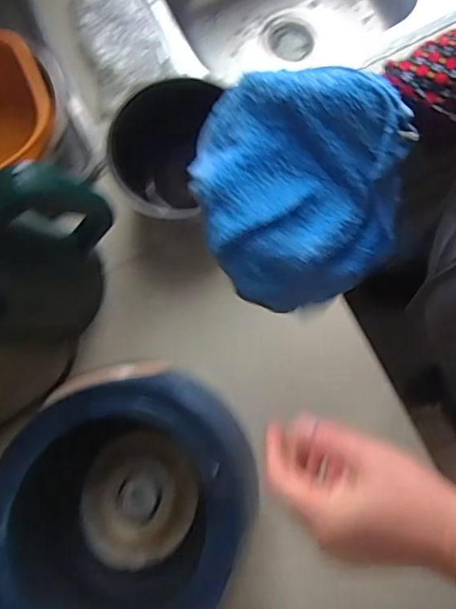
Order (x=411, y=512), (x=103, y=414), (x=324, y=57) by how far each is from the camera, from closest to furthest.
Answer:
1. (x=411, y=512)
2. (x=103, y=414)
3. (x=324, y=57)

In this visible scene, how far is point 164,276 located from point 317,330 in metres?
0.19

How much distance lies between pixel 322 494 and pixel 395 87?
0.950 feet

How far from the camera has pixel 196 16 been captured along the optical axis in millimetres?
853

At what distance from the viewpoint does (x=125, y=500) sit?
55.3 centimetres

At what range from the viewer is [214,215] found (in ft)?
1.28

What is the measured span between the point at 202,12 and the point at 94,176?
414 millimetres

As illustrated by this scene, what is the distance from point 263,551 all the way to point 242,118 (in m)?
0.55

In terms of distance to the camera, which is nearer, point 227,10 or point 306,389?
point 306,389

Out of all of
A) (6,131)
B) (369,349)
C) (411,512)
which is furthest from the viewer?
(6,131)

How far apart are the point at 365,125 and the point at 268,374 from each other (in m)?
0.34

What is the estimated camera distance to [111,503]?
1.817 feet

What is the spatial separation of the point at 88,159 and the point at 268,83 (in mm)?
349

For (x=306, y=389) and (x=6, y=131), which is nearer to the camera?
(x=306, y=389)

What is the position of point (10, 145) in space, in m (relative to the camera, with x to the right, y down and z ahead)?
(-0.288, -0.219, 0.724)

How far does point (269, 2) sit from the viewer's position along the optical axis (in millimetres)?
868

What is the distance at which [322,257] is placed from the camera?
1.315 feet

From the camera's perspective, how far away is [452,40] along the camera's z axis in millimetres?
357

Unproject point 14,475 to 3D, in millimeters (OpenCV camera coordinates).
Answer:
(-168, 128, 506)

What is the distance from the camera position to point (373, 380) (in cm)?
61.7

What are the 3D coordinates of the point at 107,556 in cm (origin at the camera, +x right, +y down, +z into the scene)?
(-9.9, 20.9, 55.4)

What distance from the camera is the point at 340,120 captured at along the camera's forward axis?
376mm

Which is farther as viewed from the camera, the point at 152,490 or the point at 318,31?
the point at 318,31
